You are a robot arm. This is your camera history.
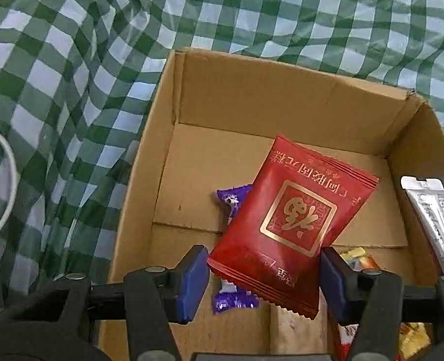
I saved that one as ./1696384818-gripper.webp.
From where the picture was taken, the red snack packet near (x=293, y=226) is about 149 mm away.
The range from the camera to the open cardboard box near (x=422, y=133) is 350 mm.
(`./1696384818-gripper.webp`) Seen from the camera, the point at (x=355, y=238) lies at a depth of 353 mm.
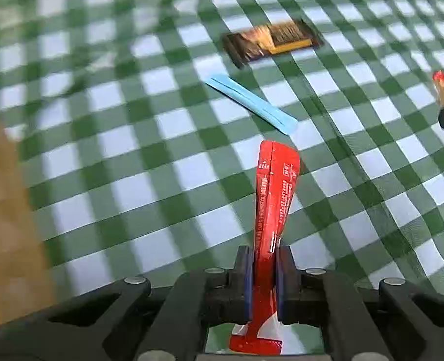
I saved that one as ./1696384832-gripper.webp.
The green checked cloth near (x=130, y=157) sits 343 mm from the camera.
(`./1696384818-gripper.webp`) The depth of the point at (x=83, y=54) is 385 mm.
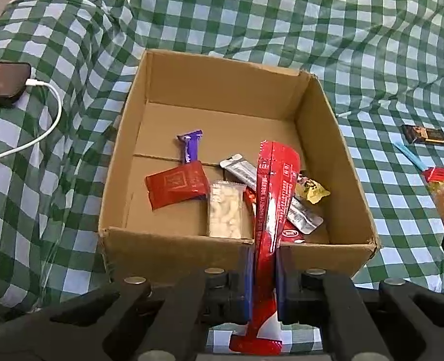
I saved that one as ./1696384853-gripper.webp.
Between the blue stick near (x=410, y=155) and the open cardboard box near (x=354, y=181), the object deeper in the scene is the blue stick.
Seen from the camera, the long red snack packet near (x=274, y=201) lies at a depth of 160 mm.
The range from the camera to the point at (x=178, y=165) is 520 mm.
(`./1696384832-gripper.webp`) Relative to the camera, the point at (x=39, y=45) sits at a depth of 382 mm.
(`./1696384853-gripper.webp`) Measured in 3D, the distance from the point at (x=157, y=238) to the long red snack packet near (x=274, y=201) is 179 mm.
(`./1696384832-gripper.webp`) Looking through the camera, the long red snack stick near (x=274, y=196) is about 159 mm away.
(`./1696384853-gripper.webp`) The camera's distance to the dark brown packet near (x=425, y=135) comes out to 699 mm.
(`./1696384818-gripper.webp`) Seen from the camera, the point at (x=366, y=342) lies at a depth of 64 mm.
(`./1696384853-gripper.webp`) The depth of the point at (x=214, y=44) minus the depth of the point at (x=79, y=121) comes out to 174 mm.
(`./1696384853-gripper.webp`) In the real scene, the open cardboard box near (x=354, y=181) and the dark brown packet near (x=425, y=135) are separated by 416 mm, point to point.
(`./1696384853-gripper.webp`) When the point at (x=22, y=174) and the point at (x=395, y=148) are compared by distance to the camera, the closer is the point at (x=22, y=174).
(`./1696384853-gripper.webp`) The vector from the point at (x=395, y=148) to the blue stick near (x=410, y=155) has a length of 36 mm.
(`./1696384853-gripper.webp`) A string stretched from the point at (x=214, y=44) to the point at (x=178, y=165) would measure 366 mm.
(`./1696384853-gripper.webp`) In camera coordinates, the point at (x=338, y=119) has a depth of 708 mm.
